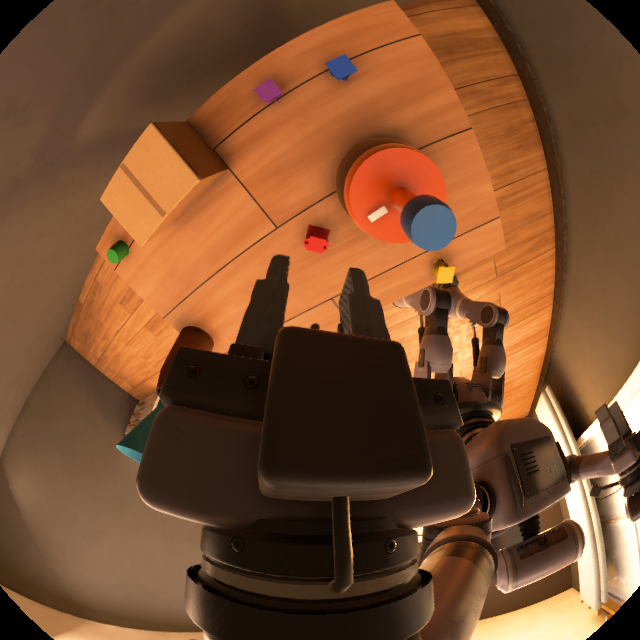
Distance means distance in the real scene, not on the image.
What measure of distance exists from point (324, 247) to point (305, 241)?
1.03 inches

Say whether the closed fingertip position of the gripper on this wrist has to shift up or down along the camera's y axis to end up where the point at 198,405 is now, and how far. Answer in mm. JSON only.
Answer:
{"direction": "down", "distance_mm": 48}

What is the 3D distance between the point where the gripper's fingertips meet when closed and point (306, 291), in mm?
233

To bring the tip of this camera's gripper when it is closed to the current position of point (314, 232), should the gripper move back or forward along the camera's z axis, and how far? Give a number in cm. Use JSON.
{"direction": "forward", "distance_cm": 14.8}

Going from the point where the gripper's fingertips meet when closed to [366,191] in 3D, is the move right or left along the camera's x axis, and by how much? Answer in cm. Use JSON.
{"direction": "right", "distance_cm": 4.6}

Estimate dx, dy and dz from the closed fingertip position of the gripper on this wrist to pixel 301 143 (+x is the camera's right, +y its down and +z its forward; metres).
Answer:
(-0.019, -0.184, 0.090)

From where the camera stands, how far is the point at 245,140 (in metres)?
0.240

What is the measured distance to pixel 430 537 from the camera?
0.184 m

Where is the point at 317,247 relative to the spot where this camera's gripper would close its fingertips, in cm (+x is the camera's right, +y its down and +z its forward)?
(0.0, -6.6, 15.1)

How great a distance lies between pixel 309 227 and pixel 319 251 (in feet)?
0.127

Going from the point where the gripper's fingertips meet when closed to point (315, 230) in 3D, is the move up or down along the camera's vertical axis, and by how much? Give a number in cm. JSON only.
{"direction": "up", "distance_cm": 8.9}

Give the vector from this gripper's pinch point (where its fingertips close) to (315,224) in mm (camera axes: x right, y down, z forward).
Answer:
(-3, -101, 160)

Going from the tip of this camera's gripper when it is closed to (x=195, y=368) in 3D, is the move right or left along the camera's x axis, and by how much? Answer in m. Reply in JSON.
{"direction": "left", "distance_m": 0.033}

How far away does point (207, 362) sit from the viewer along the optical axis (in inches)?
2.70

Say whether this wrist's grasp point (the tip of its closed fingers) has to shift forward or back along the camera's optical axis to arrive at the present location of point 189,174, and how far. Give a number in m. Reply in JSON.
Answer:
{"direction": "forward", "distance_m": 0.037}

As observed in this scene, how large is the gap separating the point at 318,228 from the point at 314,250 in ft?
0.114

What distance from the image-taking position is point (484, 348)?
2.805 feet

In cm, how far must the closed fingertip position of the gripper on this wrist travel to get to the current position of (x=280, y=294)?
4.6

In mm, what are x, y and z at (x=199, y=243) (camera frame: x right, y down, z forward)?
(-179, -114, 331)

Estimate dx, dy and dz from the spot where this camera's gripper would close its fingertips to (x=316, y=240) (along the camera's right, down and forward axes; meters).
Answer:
(-0.002, -0.073, 0.145)
